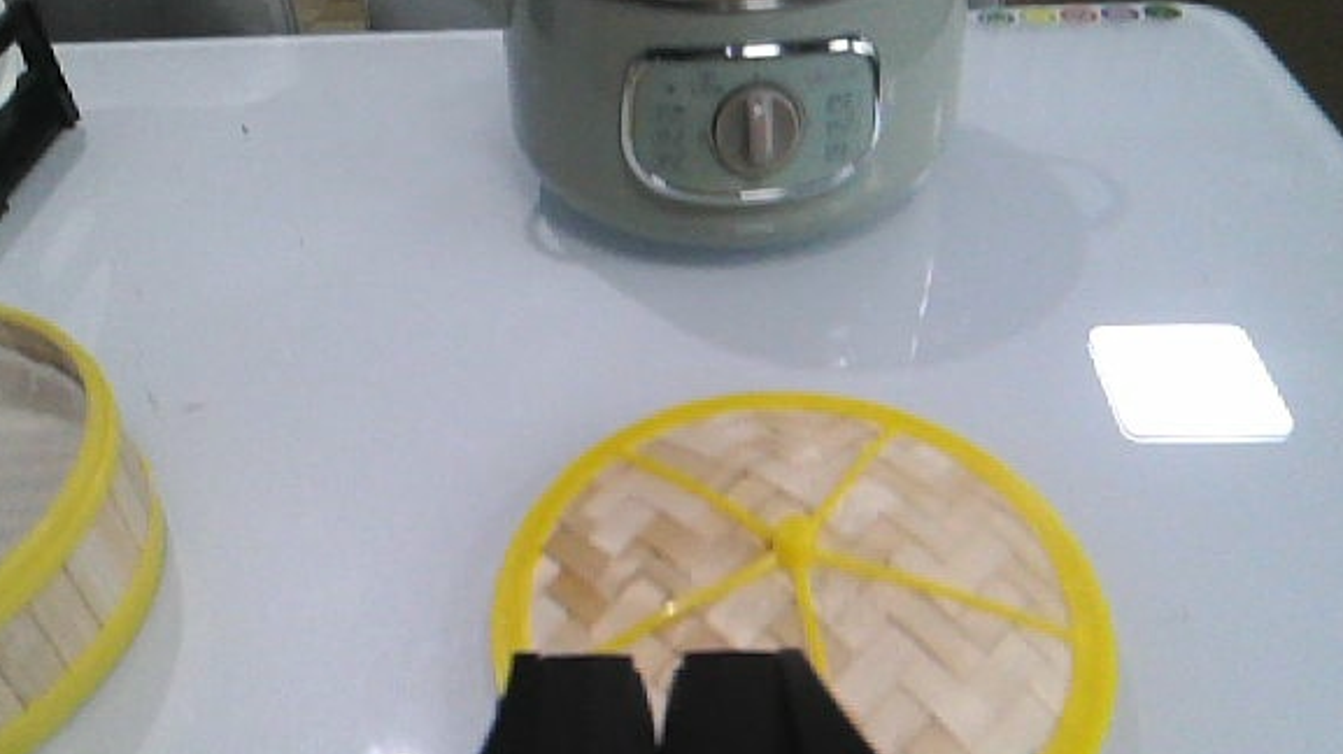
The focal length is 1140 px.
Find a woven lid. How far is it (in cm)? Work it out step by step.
Pixel: (843, 531)
Endpoints: (553, 488), (1111, 697)
Size in pixels = √((1111 - 553)² + (697 - 488)²) = 596 px
Actual size ≈ 21.5 cm
Depth = focal length · actual size / size in pixels = 1140 · 21.5 / 596 = 41.1 cm
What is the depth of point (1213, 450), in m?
0.488
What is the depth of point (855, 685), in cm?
36.9
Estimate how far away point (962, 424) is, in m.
0.506
